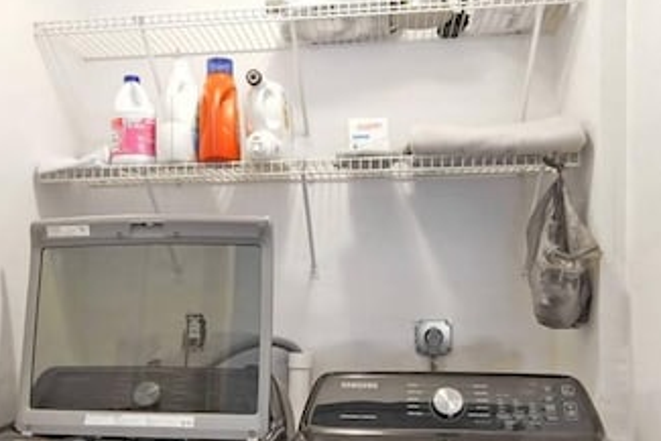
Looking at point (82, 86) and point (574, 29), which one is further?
point (82, 86)

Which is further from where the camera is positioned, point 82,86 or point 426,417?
point 82,86

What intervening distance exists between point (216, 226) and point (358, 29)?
798mm

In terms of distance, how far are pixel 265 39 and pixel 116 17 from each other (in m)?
0.47

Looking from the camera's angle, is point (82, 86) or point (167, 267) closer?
point (167, 267)

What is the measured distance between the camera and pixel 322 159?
190 centimetres

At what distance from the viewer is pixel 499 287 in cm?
195

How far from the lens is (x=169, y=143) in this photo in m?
1.85

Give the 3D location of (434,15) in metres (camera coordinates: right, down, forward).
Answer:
(0.29, -0.57, 1.87)

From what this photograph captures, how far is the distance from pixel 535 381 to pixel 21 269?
1.42 meters

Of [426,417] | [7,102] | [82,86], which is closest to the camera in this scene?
[426,417]

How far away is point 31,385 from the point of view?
4.96 ft

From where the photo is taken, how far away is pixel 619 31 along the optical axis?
1.62 m

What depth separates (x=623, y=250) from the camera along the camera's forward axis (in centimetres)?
155

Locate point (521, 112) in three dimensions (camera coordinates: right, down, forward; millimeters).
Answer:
(577, -317, 1985)

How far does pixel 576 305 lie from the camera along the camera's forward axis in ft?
5.30

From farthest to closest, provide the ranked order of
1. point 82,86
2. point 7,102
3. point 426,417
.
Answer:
point 82,86, point 7,102, point 426,417

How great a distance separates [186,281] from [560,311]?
95 centimetres

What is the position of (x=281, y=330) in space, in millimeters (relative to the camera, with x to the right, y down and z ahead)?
(-157, 356, 2003)

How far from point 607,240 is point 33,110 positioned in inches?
63.9

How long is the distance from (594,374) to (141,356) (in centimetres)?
115

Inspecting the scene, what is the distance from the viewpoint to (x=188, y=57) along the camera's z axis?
83.7 inches

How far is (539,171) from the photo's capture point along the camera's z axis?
1.86m
